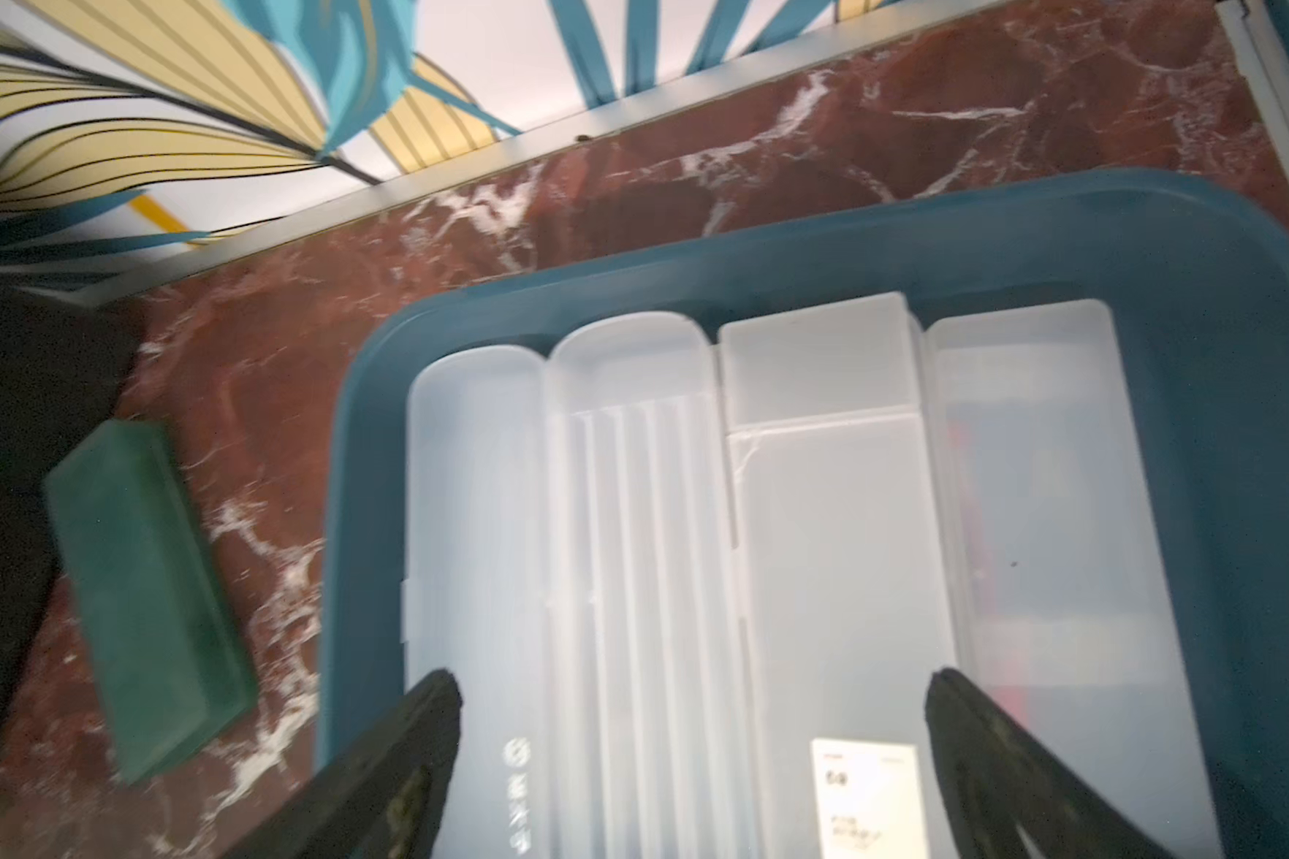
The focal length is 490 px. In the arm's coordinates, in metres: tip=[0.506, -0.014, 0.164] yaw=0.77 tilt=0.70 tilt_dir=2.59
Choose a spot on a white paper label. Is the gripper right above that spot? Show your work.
White paper label: at (867, 794)
Going straight down, the gripper lands at: (742, 614)
Offset right in the image ≈ 0.040 m
Offset up in the image ≈ -0.050 m
Image right, in the arm's axes = (cos(yaw), sin(yaw)) = (cos(0.77), sin(0.77)) = (0.718, 0.696)
Image up, in the arm's axes = (-sin(yaw), cos(yaw)) = (-0.696, 0.718)
Move = offset right × image right + offset up × image up = 0.040 × (0.718, 0.696) + (-0.050) × (-0.696, 0.718) = (0.064, -0.008) m
Target = tip + move = (0.506, -0.014) + (0.064, -0.008) = (0.570, -0.022) m
Length of the move = √(0.064² + (-0.008)²) = 0.064 m
Lined up (within 0.02 m)? 0.064 ≥ 0.02, so no
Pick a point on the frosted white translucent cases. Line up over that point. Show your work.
Frosted white translucent cases: at (828, 551)
Going straight down, the gripper lands at: (742, 614)
Offset right in the image ≈ 0.032 m
Offset up in the image ≈ 0.022 m
Image right, in the arm's axes = (cos(yaw), sin(yaw)) = (cos(0.77), sin(0.77)) = (0.718, 0.696)
Image up, in the arm's axes = (-sin(yaw), cos(yaw)) = (-0.696, 0.718)
Move = offset right × image right + offset up × image up = 0.032 × (0.718, 0.696) + 0.022 × (-0.696, 0.718) = (0.008, 0.038) m
Target = tip + move = (0.506, -0.014) + (0.008, 0.038) = (0.514, 0.024) m
Length of the move = √(0.008² + 0.038²) = 0.039 m
Lined up already (within 0.02 m)? 0.039 ≥ 0.02, so no
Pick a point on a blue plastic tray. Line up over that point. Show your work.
Blue plastic tray: at (1252, 438)
Going straight down, the gripper lands at: (742, 614)
Offset right in the image ≈ 0.168 m
Offset up in the image ≈ 0.057 m
Image right, in the arm's axes = (cos(yaw), sin(yaw)) = (cos(0.77), sin(0.77)) = (0.718, 0.696)
Image up, in the arm's axes = (-sin(yaw), cos(yaw)) = (-0.696, 0.718)
Move = offset right × image right + offset up × image up = 0.168 × (0.718, 0.696) + 0.057 × (-0.696, 0.718) = (0.081, 0.158) m
Target = tip + move = (0.506, -0.014) + (0.081, 0.158) = (0.587, 0.144) m
Length of the move = √(0.081² + 0.158²) = 0.178 m
Lined up already (within 0.02 m)? 0.178 ≥ 0.02, so no
